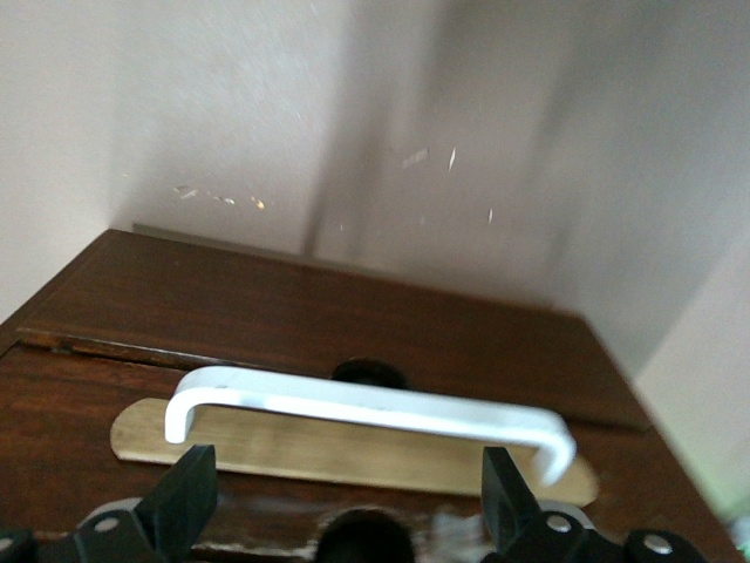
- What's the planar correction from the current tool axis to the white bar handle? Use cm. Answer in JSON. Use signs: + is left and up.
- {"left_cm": -1.9, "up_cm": 1.4}
